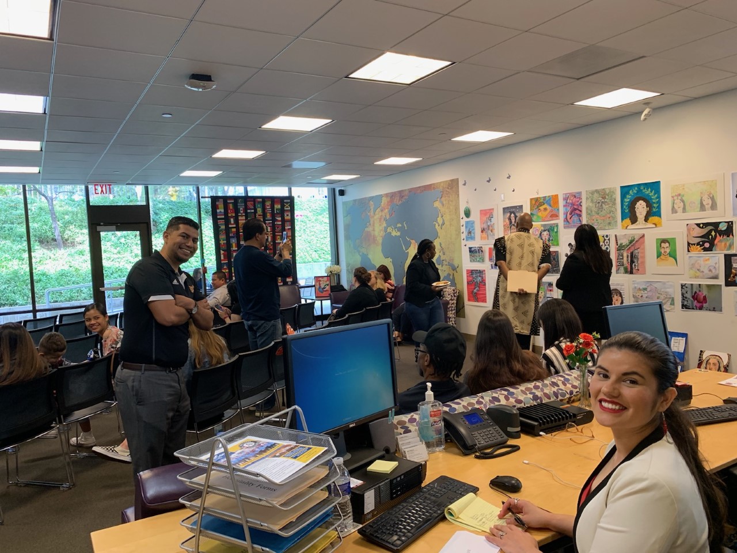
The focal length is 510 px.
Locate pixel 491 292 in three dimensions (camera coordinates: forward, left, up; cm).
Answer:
(773, -185, -24)

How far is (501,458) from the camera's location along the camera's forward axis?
77.2 inches

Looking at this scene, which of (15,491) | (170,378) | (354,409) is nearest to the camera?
(354,409)

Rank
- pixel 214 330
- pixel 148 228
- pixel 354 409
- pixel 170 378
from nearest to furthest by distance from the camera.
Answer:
pixel 354 409 → pixel 170 378 → pixel 214 330 → pixel 148 228

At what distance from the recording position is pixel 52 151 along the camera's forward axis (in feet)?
19.6

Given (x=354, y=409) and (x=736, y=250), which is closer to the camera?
(x=354, y=409)

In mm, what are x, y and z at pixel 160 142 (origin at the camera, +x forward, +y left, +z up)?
(5824, 2360, 1518)

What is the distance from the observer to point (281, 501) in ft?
3.77

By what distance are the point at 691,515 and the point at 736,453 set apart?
1017 mm

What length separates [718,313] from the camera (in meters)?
5.04

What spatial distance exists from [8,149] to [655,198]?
7116mm

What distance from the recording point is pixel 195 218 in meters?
9.90

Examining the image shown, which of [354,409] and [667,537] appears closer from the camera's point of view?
[667,537]

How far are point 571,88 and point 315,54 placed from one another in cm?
242

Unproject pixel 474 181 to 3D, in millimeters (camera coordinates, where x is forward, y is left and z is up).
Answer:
(7840, -1612, 1454)

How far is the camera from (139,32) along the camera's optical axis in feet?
9.61

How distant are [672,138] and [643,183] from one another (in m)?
0.52

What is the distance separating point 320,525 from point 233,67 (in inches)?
125

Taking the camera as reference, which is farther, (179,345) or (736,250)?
(736,250)

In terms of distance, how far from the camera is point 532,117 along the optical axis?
219 inches

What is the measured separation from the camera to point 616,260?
590 cm

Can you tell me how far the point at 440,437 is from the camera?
205cm

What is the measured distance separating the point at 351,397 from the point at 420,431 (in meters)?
0.40
